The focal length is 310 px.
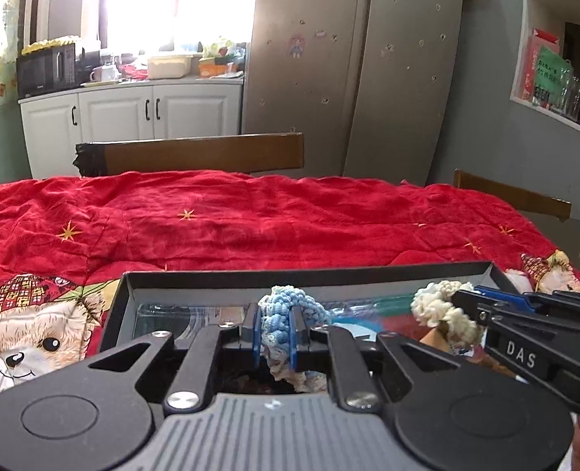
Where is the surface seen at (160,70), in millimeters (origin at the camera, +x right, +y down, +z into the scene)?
(-675, -883, 1346)

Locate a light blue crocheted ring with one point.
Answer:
(277, 306)

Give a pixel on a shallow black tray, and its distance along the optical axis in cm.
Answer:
[319, 274], 21.4 cm

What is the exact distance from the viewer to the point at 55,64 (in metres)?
1.08

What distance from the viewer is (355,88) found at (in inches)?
44.23

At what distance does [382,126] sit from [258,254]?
1.15m

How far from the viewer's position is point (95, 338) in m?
0.17

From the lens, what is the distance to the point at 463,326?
0.16 metres

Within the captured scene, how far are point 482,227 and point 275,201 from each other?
0.990 feet

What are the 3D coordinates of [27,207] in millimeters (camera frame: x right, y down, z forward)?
(-329, -37, 278)

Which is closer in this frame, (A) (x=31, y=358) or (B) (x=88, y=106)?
(A) (x=31, y=358)

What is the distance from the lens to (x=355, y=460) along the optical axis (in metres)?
0.04

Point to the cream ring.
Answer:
[438,306]

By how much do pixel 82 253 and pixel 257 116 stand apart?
1028 millimetres

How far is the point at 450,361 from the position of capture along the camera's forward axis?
7.4 centimetres

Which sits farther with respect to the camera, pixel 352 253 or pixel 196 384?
pixel 352 253

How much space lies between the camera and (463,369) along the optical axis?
66 millimetres

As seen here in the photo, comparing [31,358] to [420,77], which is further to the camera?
[420,77]

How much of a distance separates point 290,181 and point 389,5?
1.09 m

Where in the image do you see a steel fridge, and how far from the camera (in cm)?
[352, 76], 109.5 cm

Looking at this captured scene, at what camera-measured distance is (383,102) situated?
3.821 feet
